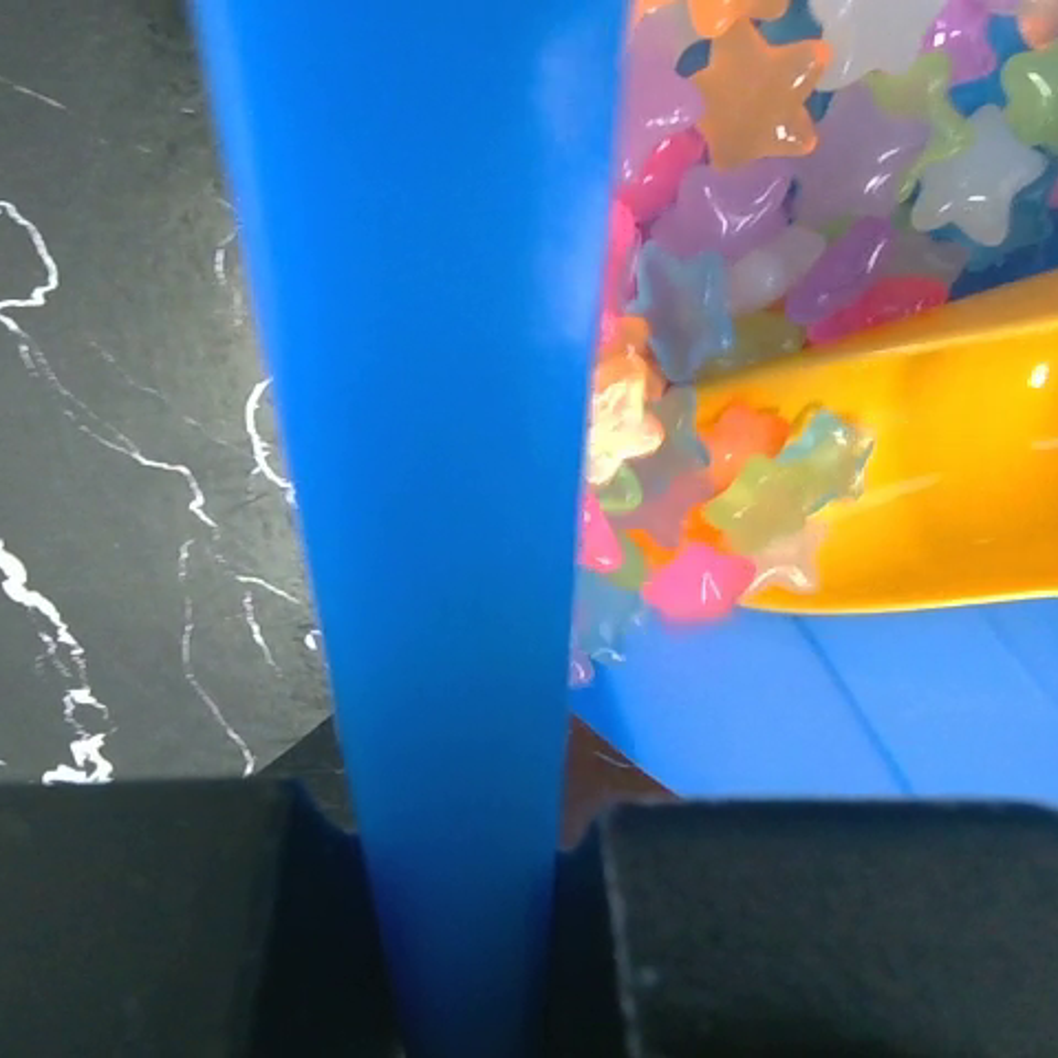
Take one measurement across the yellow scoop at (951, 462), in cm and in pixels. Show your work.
Physical span ≈ 5.3 cm
Opposite edges: (940, 311), (963, 603)
Span in pixels = √((963 - 940)² + (603 - 311)²) = 293 px
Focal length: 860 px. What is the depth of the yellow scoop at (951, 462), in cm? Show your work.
Depth = focal length · physical span / span in pixels = 860 · 5.3 / 293 = 15.6 cm
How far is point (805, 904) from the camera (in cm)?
3.0
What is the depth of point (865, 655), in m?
0.17
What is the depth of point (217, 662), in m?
0.24
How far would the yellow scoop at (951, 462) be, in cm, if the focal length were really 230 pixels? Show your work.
Depth = focal length · physical span / span in pixels = 230 · 5.3 / 293 = 4.2 cm
